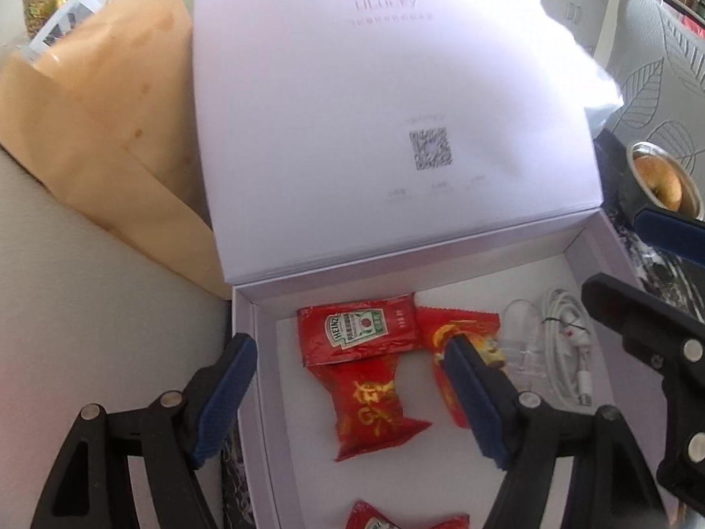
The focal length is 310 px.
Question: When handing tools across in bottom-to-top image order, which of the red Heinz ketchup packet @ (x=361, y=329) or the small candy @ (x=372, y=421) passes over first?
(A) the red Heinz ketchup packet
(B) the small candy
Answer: (B) the small candy

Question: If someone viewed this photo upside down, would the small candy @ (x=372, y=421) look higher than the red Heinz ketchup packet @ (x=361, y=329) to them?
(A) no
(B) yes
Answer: (B) yes

